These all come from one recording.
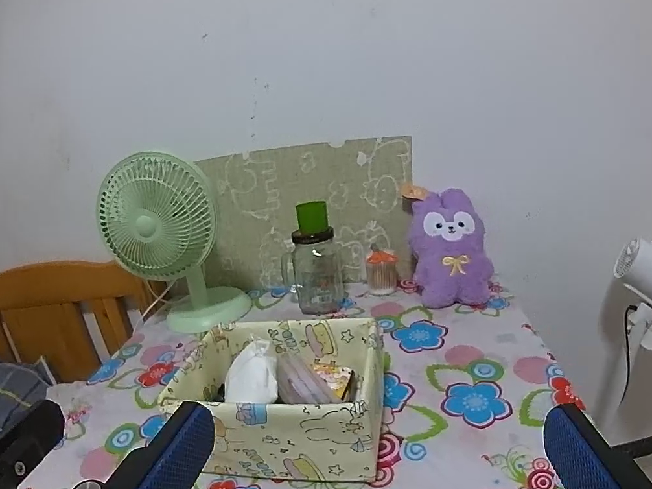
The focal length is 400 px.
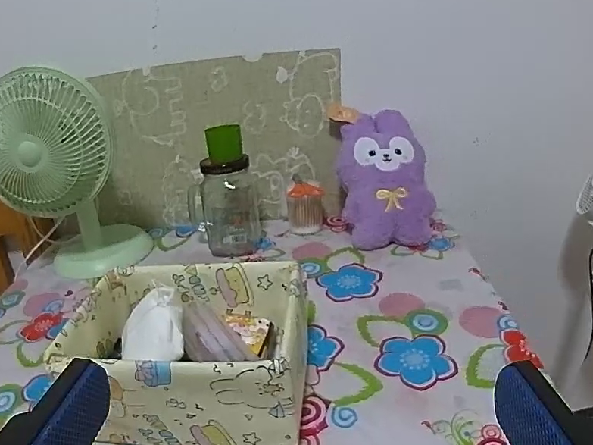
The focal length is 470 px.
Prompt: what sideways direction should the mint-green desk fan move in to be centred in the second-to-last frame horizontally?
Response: Right

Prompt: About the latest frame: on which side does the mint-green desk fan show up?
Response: Left

